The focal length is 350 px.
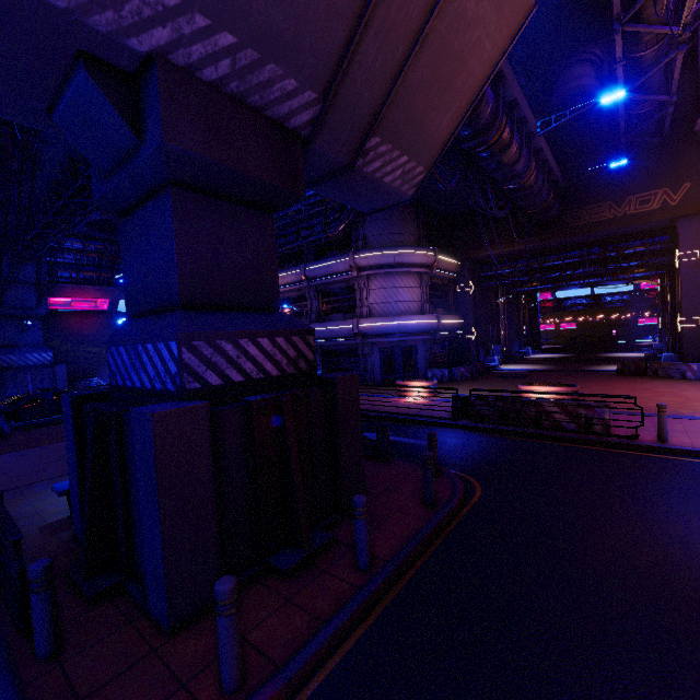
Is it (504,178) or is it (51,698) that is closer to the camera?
(51,698)

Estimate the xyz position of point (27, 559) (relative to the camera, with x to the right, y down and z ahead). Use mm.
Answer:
(-5490, 3570, 5965)

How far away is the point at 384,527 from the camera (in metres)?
6.27

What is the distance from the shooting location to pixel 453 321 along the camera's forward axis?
89.2 ft

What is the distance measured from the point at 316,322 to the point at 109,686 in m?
24.8

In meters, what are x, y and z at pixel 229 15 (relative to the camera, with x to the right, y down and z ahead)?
(-1.71, -4.72, 4.94)

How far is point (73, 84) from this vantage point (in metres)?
4.94

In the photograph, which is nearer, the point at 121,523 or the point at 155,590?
the point at 155,590

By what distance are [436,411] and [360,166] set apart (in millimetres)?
10387

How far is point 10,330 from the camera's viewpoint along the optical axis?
22984 mm

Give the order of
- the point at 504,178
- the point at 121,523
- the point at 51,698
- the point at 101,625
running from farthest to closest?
the point at 504,178
the point at 121,523
the point at 101,625
the point at 51,698

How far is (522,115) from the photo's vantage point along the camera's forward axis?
14.7 metres

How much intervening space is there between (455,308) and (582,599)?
26.1m

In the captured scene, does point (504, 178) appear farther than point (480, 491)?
Yes

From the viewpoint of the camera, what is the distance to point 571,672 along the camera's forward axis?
366cm

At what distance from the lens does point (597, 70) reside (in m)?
21.6

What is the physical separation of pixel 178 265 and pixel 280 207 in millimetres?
2408

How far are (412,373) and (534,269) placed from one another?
47.5 ft

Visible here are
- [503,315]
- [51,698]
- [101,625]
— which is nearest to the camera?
[51,698]

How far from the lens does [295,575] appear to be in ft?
16.8

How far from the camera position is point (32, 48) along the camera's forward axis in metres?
4.52

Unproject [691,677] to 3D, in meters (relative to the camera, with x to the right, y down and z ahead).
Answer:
(3.45, 3.30, 3.53)

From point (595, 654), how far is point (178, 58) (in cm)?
909
